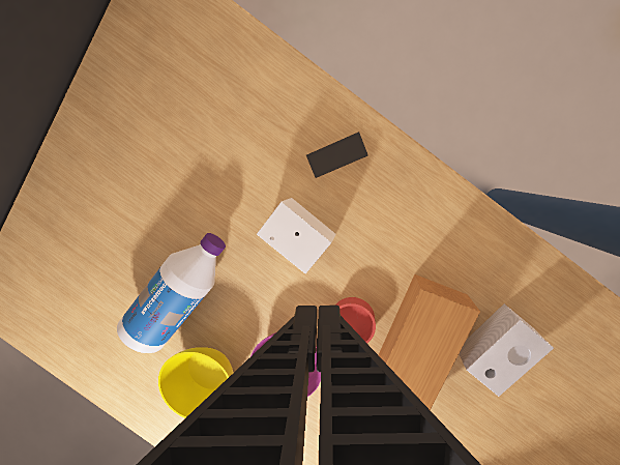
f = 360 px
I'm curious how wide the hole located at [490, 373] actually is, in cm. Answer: About 1.3 cm.
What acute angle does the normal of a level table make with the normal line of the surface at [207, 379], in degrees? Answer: About 0°.
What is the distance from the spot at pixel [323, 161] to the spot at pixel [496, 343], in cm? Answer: About 31.3 cm.
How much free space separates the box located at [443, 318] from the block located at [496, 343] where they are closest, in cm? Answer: About 2.0 cm.
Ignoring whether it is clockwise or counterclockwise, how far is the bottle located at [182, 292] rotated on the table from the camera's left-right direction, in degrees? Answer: About 50°.
